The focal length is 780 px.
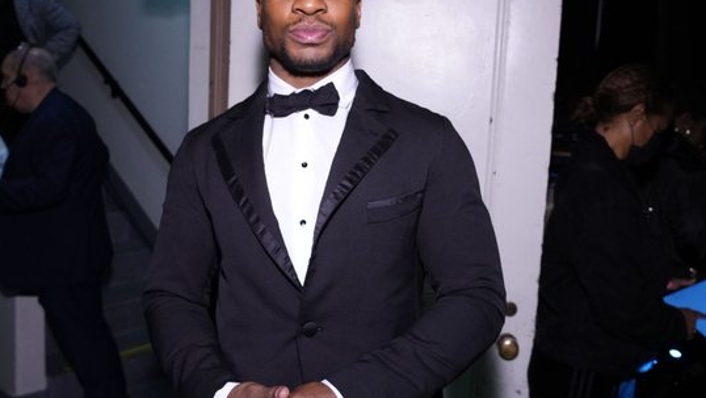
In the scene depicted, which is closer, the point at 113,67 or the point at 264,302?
the point at 264,302

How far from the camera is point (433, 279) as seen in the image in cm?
147

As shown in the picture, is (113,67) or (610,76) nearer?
(610,76)

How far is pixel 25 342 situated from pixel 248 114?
2853mm

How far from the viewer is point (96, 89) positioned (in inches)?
220

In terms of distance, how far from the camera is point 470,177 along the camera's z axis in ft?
4.86

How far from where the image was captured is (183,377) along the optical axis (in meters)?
1.35

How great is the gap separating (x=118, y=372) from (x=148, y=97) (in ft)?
7.28

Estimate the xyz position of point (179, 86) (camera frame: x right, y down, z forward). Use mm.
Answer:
(-1151, -747, 5154)

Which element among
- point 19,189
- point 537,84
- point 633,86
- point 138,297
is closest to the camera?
point 537,84

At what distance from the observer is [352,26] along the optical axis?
153 cm

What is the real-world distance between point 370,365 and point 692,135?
3.29m

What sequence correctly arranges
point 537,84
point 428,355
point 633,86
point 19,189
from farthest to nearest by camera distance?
point 19,189 → point 633,86 → point 537,84 → point 428,355

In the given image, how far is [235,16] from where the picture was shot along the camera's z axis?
2078mm

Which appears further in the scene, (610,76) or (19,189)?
(19,189)

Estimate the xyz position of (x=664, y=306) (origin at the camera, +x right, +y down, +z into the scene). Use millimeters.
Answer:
(947, 327, 2412)

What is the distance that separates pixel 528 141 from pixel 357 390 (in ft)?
3.47

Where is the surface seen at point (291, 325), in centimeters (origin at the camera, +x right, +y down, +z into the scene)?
(-11, 23, 145)

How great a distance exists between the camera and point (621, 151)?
263cm

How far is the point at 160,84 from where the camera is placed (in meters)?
5.29

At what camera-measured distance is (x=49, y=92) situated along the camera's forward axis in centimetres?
366

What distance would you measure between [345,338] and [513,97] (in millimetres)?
932

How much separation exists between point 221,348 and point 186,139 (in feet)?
1.43
